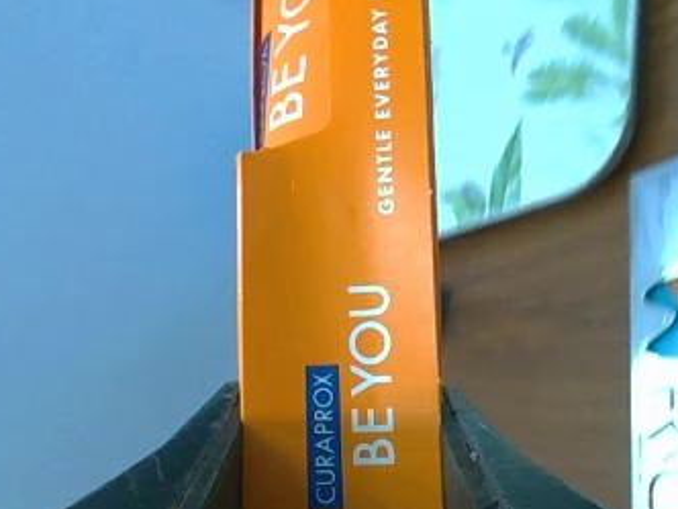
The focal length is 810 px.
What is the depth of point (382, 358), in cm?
12.4
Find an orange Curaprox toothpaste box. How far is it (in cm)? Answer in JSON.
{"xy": [337, 172], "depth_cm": 13.0}
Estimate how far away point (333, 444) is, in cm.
12.2
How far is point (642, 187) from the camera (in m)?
0.393
